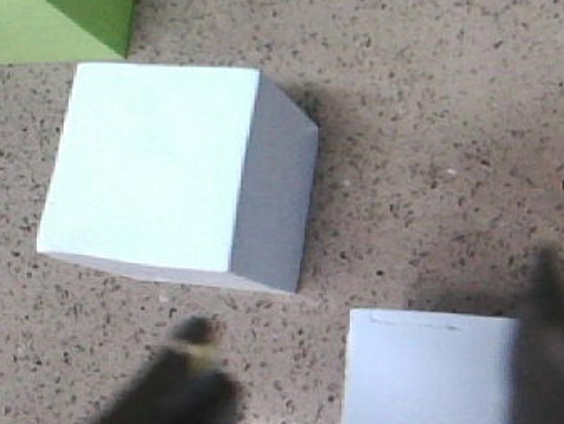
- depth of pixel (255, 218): 23.7 cm
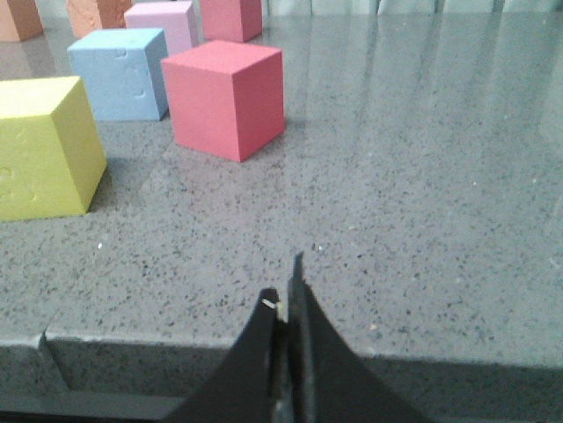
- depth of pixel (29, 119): 22.0 cm
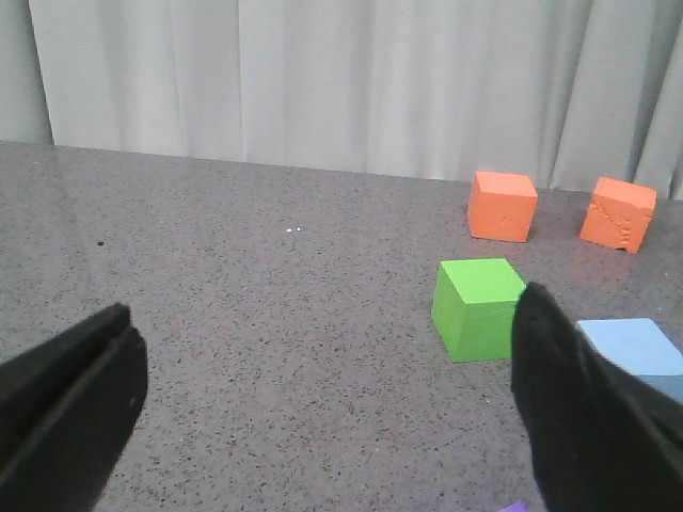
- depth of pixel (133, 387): 9.1 cm
